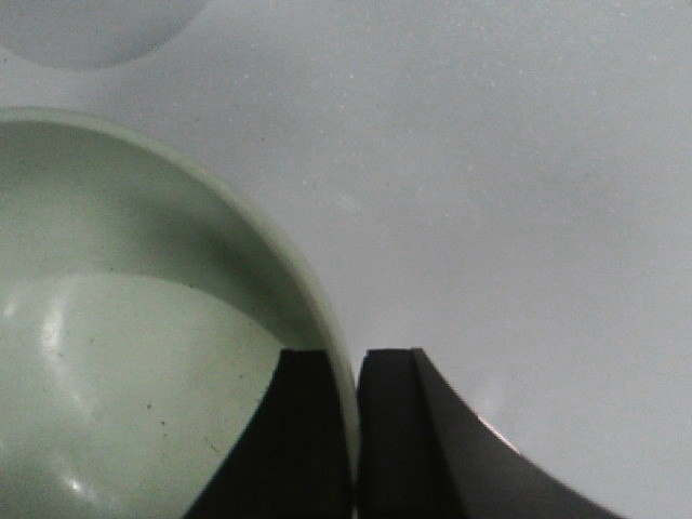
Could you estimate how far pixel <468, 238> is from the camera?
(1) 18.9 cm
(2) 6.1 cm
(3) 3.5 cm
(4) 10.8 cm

1

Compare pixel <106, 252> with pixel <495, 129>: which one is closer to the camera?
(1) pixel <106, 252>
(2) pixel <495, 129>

1

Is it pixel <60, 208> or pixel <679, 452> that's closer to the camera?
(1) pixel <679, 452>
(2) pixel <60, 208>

2

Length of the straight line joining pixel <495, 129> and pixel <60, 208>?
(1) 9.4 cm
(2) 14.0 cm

2

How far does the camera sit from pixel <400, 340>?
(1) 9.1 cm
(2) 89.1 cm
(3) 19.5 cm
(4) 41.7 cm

3

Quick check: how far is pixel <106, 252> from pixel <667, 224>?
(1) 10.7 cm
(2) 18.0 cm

2

